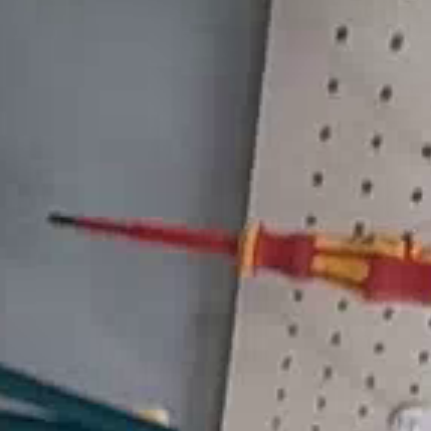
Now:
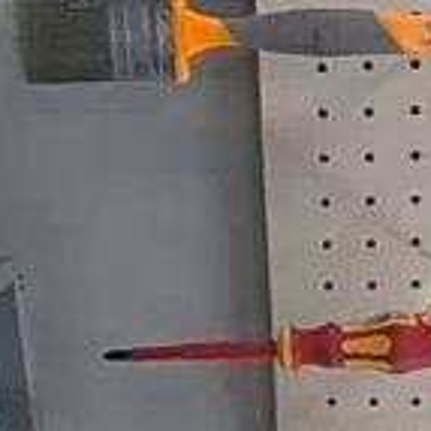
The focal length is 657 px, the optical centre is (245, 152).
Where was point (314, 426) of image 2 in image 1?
[275, 314]
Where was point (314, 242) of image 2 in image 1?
[311, 129]
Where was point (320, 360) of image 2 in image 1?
[286, 267]
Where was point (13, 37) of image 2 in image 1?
out of view
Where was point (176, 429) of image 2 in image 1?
[133, 287]
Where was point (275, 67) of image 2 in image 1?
out of view
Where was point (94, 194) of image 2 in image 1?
[72, 26]
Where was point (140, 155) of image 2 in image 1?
out of view
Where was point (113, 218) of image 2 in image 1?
[90, 57]
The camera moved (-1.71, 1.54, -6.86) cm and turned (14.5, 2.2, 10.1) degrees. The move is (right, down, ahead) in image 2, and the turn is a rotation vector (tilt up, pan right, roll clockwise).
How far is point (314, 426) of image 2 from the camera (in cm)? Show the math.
Match in image 1: (275, 314)
Lens distortion: small
Corrected for the turn = (275, 314) rotated by (-14.5, -2.2, -10.1) degrees = (298, 498)
Shift in y = 498 - 426 = 72 px
Pixels from centre = 498 - 152 = 346 px
Depth = (focal length * move down - pixels from centre * move ahead) / shift = (657 * 1.54 - 346 * (-6.86)) / 72 = (1011.78 - (-2373.56)) / 72 = 3385.34 / 72 = 47.0 cm
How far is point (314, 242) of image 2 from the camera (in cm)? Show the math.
Match in image 1: (311, 129)
Lens distortion: small
Corrected for the turn = (311, 129) rotated by (-14.5, -2.2, -10.1) degrees = (296, 287)
Shift in y = 287 - 242 = 45 px
Pixels from centre = 287 - 152 = 135 px
Depth = (focal length * move down - pixels from centre * move ahead) / shift = (657 * 1.54 - 135 * (-6.86)) / 45 = (1011.78 - (-926.1)) / 45 = 1937.88 / 45 = 43.1 cm
